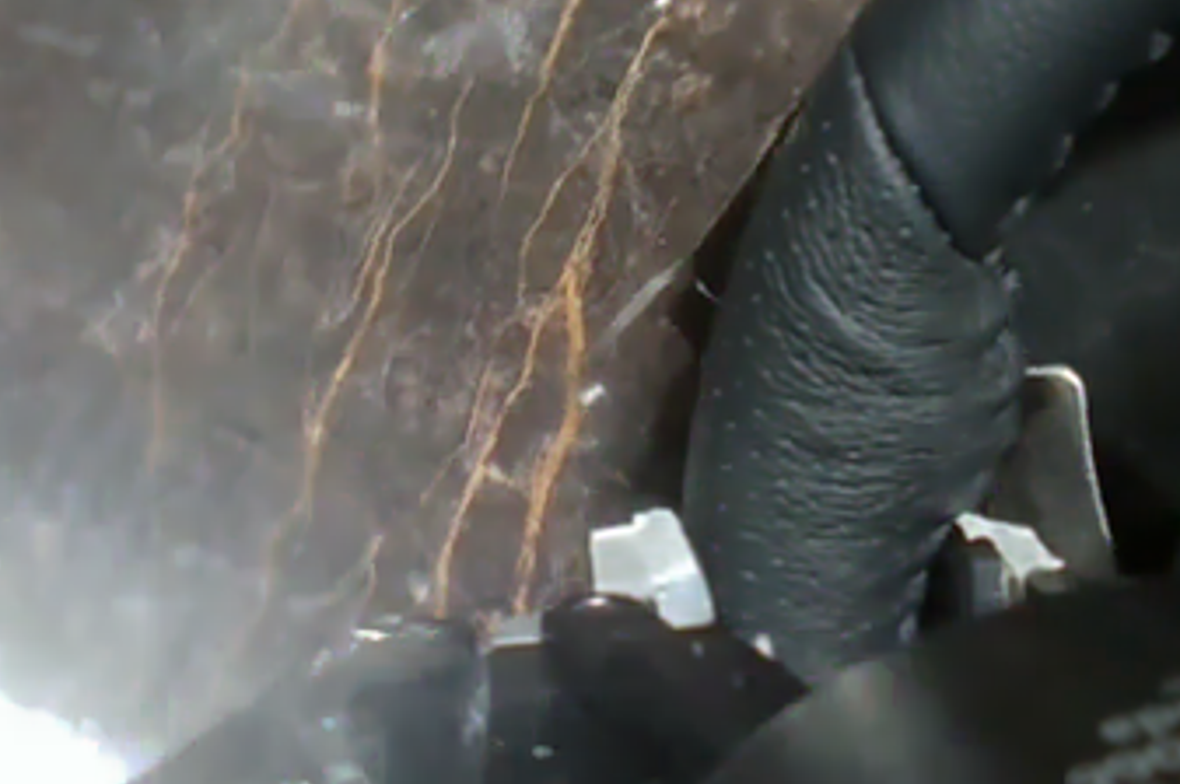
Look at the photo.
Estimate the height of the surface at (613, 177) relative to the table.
Relative to the table, the height of the surface at (613, 177) is 0 mm.

